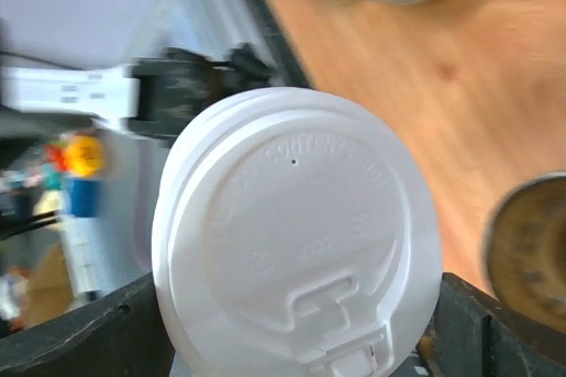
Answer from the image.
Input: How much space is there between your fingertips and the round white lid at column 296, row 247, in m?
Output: approx. 0.028 metres
